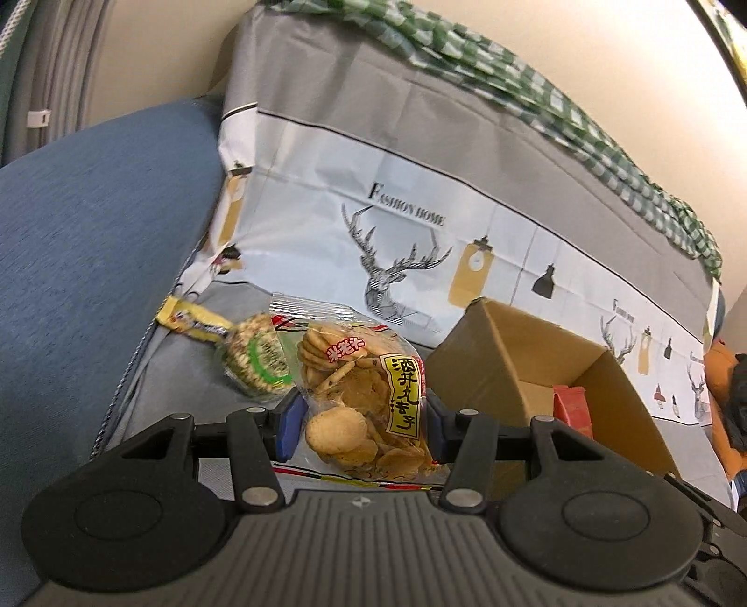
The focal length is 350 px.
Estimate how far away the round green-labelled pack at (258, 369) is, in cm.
31.5
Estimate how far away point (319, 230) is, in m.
0.52
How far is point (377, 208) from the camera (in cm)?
53.6
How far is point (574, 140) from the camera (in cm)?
52.4
